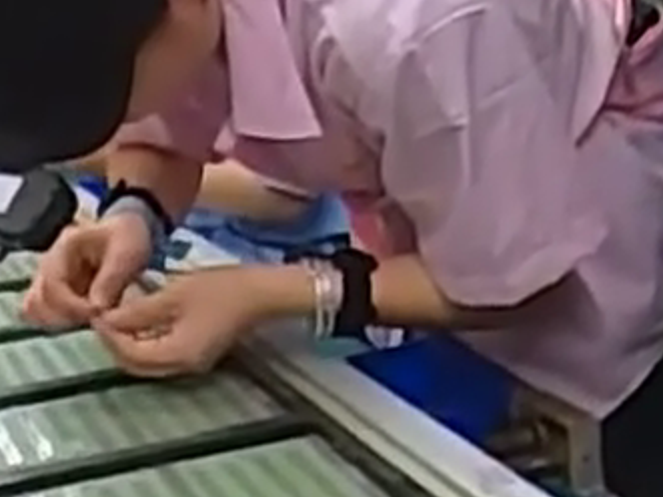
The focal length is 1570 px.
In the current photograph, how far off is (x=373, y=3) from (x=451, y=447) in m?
0.284

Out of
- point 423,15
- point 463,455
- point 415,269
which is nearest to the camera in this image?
point 463,455

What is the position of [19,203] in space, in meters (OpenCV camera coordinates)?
(-0.188, -0.027, 0.952)

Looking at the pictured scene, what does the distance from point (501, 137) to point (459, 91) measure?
6.3cm

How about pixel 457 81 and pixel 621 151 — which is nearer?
pixel 457 81

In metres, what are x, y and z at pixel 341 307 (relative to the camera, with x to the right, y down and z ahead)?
(0.007, 0.041, 1.082)

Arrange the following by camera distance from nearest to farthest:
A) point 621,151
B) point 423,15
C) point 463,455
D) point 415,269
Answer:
point 463,455
point 423,15
point 415,269
point 621,151

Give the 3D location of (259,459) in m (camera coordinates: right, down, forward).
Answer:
(-0.043, 0.126, 0.938)

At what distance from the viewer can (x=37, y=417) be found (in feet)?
3.456

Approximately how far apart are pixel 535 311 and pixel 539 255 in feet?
0.423

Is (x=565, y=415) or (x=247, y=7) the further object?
(x=565, y=415)

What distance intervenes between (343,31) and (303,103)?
56mm

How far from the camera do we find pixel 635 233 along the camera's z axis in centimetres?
120.7

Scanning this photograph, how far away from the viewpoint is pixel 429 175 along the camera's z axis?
41.30 inches

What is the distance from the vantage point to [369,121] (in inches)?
40.70

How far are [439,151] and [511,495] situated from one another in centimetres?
28.3

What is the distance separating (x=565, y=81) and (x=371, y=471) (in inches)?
16.02

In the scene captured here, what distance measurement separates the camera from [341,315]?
1.084 metres

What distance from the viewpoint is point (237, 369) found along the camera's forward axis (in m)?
1.095

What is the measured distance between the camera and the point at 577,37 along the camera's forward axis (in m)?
1.186

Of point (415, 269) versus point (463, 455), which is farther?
point (415, 269)

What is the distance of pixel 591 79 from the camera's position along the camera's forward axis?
1.185 meters

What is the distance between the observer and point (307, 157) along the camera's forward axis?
1.084 meters
